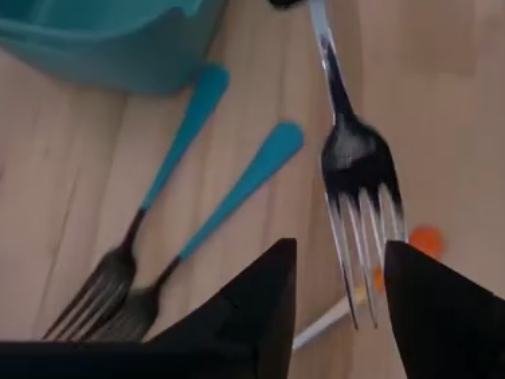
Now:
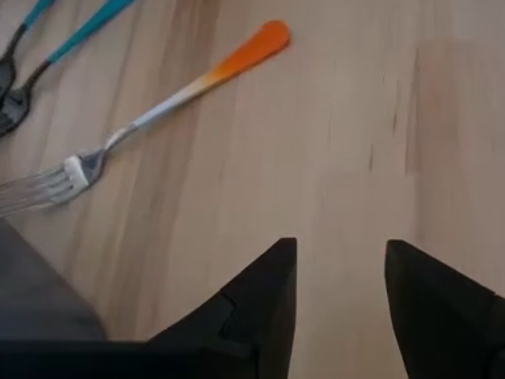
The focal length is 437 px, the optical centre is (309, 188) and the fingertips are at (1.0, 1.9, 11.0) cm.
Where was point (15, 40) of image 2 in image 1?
[134, 229]
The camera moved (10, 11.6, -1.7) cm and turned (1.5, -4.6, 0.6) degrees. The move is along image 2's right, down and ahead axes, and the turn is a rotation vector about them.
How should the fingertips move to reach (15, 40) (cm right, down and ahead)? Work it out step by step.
Match in image 1: (134, 229)
Lens distortion: small
Without the rotation = (134, 229) rotated by (-1.5, 4.6, -0.6) degrees = (174, 241)
Disparity in y = 241 - 40 = 201 px
Pixels from centre = 241 - 188 = 53 px
Depth = (focal length · move down - pixels from centre · move ahead) / disparity = (437 · 11.6 - 53 · (-1.7)) / 201 = (5069.2 - (-90.1)) / 201 = 5159.3 / 201 = 25.7 cm
Right of the camera ≈ -17.6 cm
Down from the camera ≈ -8.8 cm
Offset = (right, down, depth) - fingertips = (-17.6, -8.8, 25.7) - (1.0, 1.9, 11.0) = (-18.6, -10.7, 14.7) cm
If I closed now, would that point be between the fingertips? no
